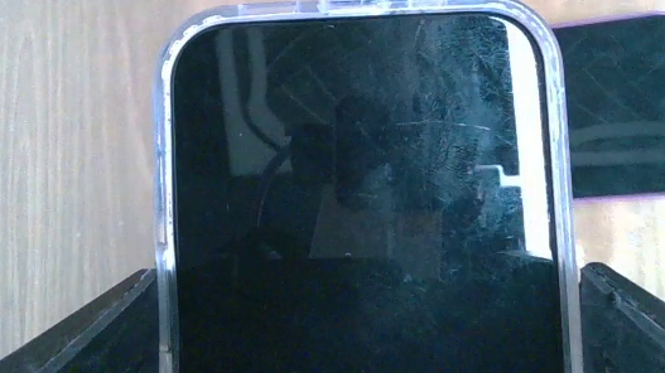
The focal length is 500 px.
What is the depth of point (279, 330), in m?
0.080
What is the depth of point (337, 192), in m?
0.082
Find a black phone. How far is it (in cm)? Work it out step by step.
Position in the image: (634, 140)
Edges: (619, 18), (640, 195)
Size in the image = √((640 - 619)² + (195 - 18)²) = 178 px
Real size ≈ 6.9 cm
Depth = focal length × real size / size in the image = 500 × 6.9 / 178 = 19.4 cm
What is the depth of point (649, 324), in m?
0.064
